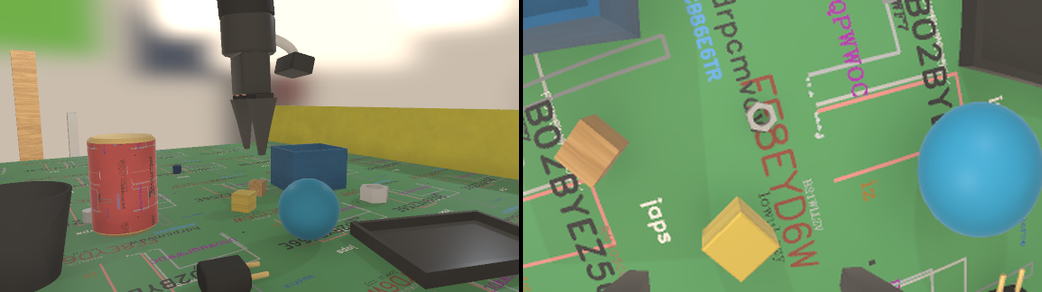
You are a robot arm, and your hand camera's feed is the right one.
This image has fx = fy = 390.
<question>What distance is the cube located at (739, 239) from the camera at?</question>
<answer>around 17.0cm</answer>
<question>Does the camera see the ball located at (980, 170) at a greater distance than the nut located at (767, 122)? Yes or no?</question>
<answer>no</answer>
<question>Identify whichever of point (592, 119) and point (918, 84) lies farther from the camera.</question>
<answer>point (918, 84)</answer>
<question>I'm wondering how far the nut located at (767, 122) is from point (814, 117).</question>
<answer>around 2.5cm</answer>
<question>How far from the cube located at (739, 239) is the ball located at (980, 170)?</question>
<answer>around 11.0cm</answer>
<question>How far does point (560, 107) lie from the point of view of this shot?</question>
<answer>around 16.9cm</answer>
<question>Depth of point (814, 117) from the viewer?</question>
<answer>around 19.3cm</answer>
